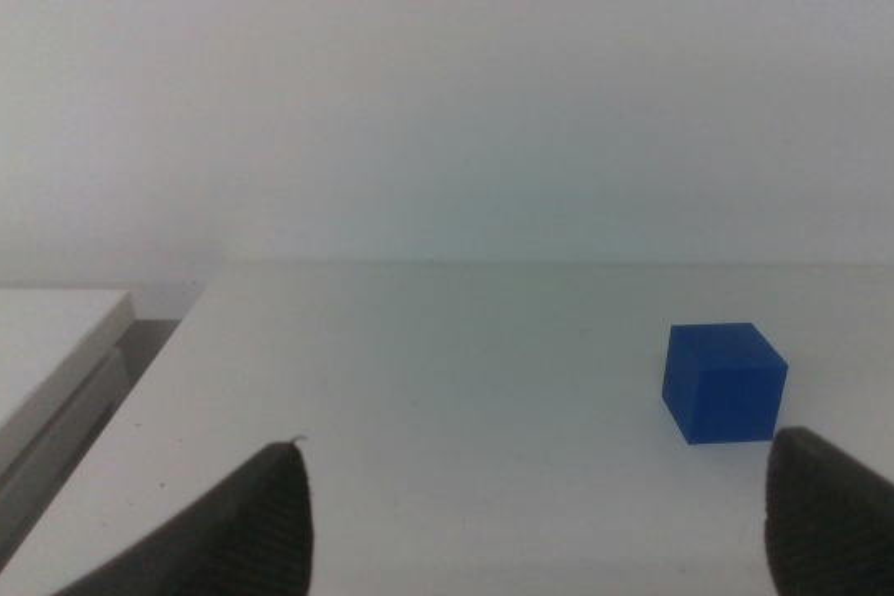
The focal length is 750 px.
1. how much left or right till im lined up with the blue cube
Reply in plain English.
113 mm to the right or so.
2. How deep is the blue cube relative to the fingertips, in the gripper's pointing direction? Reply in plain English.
269 mm more.
